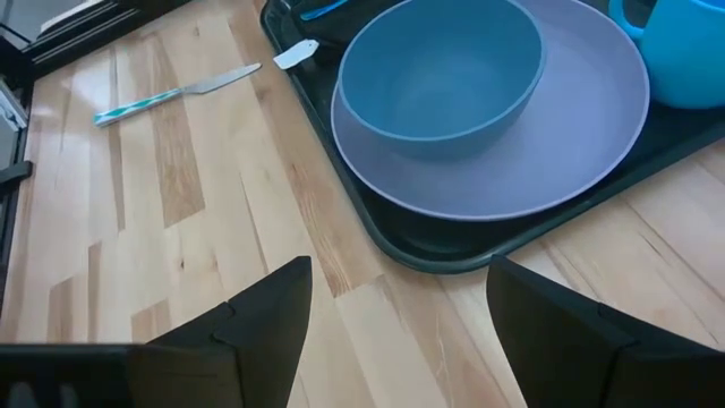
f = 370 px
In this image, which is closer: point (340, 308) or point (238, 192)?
point (340, 308)
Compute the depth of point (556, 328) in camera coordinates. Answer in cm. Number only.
7.3
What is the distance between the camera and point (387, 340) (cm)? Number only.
26.2
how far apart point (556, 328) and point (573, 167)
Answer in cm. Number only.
24.1
